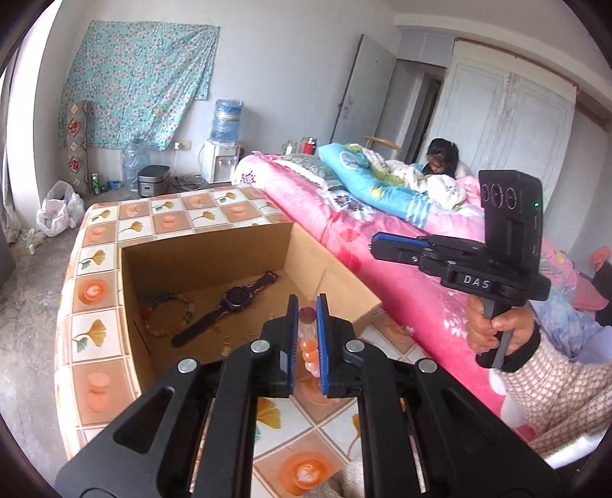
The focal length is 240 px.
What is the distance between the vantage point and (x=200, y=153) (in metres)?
1.881

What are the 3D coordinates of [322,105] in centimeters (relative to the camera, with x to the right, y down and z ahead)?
(16.0, -153.7, 228.1)

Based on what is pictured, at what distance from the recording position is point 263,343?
7.8 centimetres

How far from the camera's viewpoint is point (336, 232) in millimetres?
610

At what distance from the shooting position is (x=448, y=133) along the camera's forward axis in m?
2.196

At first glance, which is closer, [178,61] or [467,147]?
[178,61]

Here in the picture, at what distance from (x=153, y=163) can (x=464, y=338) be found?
2.236 meters

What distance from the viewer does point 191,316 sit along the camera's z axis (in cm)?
31.9

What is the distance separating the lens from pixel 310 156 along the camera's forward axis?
945mm

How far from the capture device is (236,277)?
409mm

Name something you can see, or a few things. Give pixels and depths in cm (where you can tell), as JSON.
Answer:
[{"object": "box", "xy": [207, 249], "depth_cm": 34.2}, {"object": "many-coloured bracelet", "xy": [168, 314]}, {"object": "dark wristwatch", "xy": [237, 299], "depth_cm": 36.2}, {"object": "person", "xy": [440, 157], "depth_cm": 119.5}, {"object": "tiled-pattern cloth", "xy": [92, 291]}]

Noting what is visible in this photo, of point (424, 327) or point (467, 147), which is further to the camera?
point (467, 147)

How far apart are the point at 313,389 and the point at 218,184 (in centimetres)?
196.8

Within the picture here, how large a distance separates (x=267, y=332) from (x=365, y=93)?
3099 millimetres

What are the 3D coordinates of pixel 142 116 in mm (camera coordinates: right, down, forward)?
(-1341, -1037, 1346)

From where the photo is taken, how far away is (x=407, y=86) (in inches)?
108.78

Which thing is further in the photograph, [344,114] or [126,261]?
[344,114]

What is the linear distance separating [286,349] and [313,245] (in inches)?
12.26
